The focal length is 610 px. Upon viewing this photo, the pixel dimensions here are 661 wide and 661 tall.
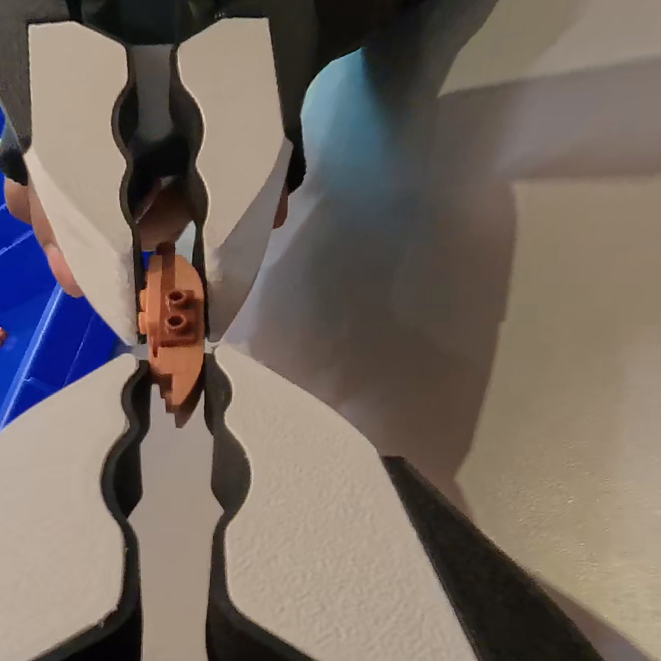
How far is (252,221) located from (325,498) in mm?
86

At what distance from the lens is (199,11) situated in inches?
7.07

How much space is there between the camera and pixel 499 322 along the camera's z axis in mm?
207

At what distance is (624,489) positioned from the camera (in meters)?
0.159

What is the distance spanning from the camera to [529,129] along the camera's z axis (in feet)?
0.804

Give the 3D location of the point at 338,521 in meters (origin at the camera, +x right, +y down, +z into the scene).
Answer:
(0.000, 0.026, 0.084)

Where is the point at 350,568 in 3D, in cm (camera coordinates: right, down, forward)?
(0.2, 3.0, 7.6)

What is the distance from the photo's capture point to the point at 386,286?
245mm

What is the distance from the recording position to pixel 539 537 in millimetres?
162

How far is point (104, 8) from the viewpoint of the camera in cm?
17.3

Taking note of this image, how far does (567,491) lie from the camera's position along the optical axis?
166 millimetres

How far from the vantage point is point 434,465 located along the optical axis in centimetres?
19.0

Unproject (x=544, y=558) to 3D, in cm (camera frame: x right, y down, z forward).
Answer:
(4.9, 5.6, 15.9)
